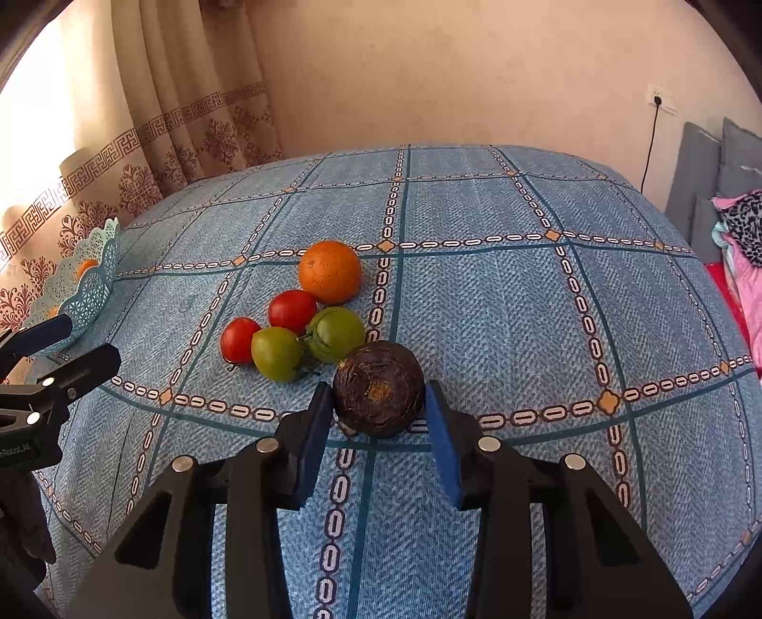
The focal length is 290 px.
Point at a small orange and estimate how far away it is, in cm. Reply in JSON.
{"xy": [329, 267], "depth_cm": 16.2}
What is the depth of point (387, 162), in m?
0.343
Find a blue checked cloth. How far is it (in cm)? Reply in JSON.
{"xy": [562, 314], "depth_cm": 14.7}
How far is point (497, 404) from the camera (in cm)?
12.3
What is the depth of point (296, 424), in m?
0.086
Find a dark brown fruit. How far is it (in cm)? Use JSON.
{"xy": [379, 387], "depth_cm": 11.5}
